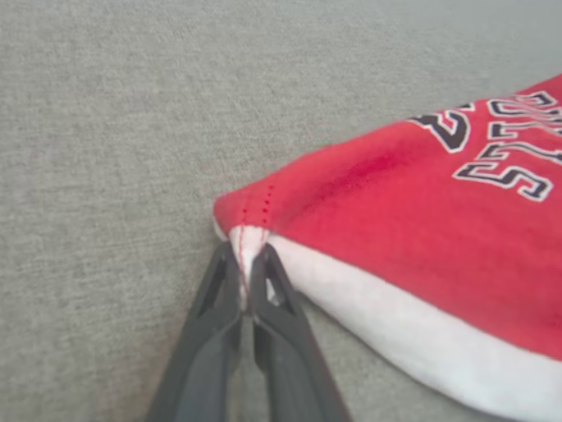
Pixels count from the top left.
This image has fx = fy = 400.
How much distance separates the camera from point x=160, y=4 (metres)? It's about 0.180 metres away.
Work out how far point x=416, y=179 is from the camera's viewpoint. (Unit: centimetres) 14.6 centimetres, roughly.
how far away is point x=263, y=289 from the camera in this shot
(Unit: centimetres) Point x=263, y=289 sits about 8.7 centimetres away.
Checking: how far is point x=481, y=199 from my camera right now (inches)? Close to 5.8 inches.
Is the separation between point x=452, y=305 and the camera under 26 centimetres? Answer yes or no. yes
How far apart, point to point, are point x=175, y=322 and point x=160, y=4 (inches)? Around 5.9 inches, point to point.
